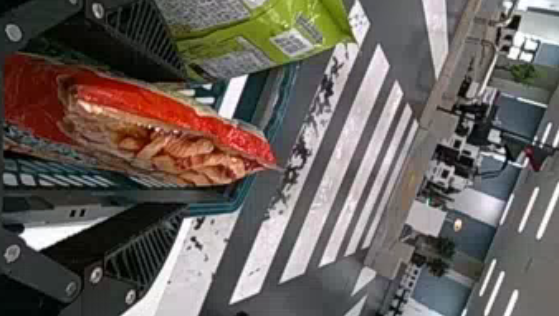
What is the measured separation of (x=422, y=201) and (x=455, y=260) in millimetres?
6666

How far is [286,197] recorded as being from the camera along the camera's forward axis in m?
2.624

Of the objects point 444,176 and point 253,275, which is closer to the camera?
point 253,275

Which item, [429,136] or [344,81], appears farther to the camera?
[429,136]

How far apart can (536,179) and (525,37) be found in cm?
650.3

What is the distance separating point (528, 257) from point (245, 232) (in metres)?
7.432

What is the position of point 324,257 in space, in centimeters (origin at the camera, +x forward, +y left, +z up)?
(404.9, -51.7, -111.1)

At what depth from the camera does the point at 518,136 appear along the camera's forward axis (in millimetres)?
5332

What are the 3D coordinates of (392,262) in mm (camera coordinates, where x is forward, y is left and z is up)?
(6337, -2022, -1853)

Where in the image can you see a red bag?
(172,136)

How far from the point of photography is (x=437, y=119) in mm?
6034

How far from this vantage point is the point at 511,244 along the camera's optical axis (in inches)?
366.15

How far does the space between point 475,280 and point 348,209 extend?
1151.7 cm

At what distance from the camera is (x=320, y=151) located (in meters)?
2.815

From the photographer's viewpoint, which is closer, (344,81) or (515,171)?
(344,81)

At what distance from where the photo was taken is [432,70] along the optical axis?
530.0 centimetres

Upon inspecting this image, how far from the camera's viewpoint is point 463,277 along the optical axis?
1299.3 cm

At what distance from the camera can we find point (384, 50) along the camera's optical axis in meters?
3.174
